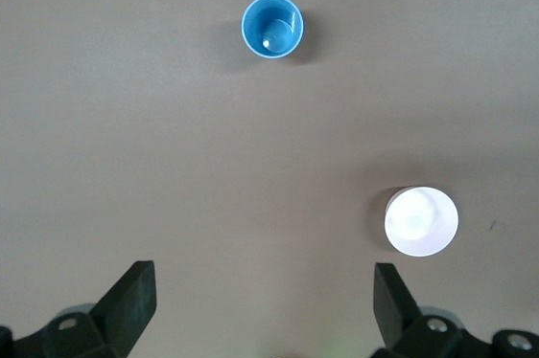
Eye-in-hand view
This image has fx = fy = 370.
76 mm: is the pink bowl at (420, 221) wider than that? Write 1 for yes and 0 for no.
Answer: 1
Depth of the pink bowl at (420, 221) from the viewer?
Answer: Roughly 63.1 cm from the viewpoint.
